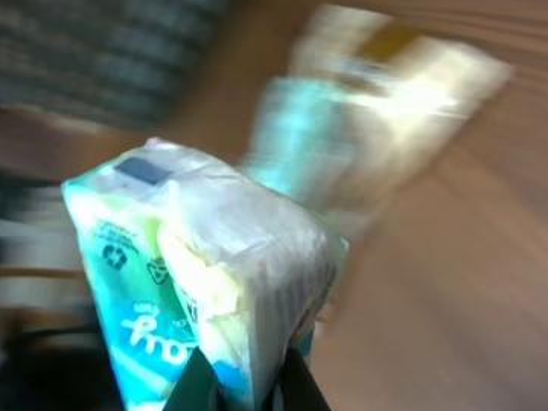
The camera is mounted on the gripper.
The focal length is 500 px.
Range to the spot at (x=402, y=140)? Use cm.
About 32.0 centimeters from the camera.
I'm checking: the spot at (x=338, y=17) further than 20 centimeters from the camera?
yep
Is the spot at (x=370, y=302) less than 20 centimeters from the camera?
nope
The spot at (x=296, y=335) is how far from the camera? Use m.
Looks like 0.089 meters.
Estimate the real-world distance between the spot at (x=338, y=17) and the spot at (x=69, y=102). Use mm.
roughly 321 millimeters
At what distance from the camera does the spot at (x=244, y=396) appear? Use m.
About 0.080 meters.
